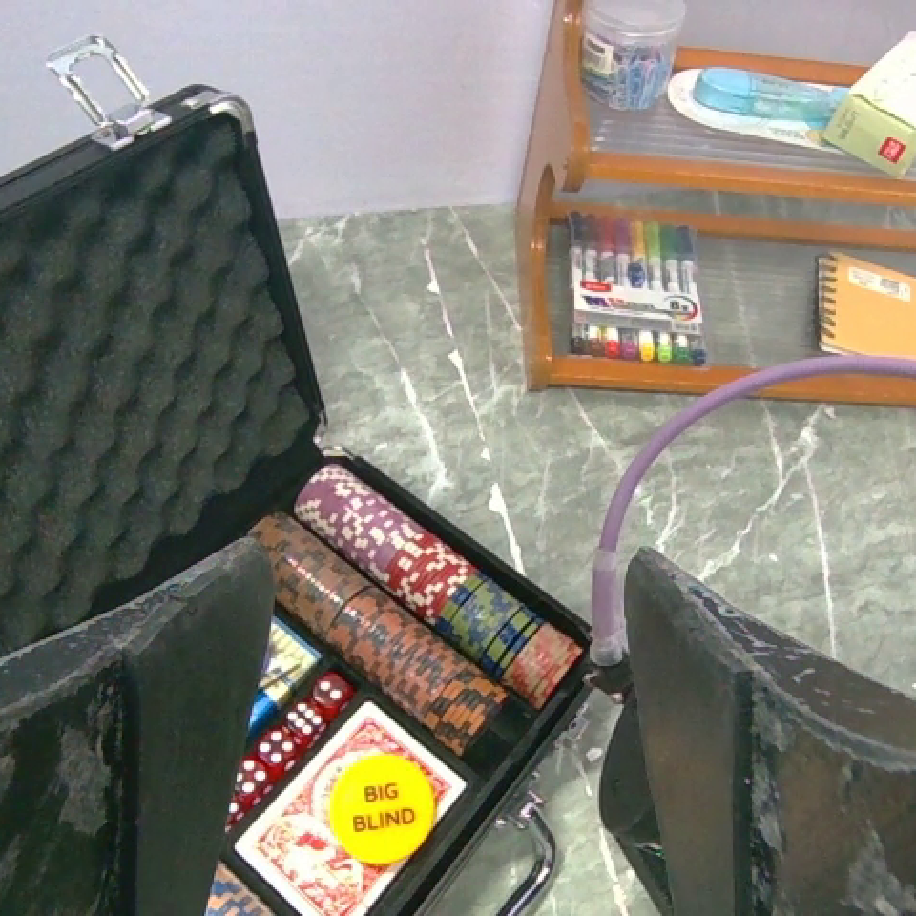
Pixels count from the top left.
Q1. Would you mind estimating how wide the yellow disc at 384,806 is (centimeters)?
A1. About 4.7 centimeters

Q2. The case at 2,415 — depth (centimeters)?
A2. About 33.2 centimeters

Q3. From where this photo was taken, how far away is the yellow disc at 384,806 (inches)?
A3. About 15.0 inches

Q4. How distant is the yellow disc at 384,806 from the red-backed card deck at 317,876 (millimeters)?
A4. About 41 millimeters

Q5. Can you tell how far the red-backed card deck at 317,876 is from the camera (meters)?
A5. About 0.369 meters

